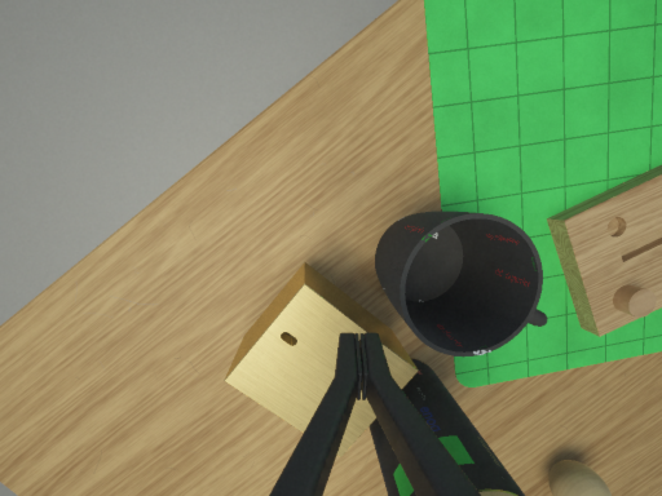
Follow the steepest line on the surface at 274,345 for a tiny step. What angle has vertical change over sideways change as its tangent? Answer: 1 degree
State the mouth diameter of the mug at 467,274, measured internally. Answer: 7.4 cm
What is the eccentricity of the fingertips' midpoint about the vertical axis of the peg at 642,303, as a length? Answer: 23.0 cm
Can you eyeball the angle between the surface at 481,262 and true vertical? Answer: 4 degrees
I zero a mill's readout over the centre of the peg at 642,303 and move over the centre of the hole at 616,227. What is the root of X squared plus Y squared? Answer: 5.9 cm
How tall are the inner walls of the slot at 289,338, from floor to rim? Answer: 1.1 cm
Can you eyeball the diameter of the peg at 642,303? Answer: 2.2 cm
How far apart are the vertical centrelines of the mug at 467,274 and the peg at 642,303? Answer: 16.4 cm
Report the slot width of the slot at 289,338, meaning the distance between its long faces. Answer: 0.6 cm
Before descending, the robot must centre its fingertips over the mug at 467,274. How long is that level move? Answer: 6.9 cm
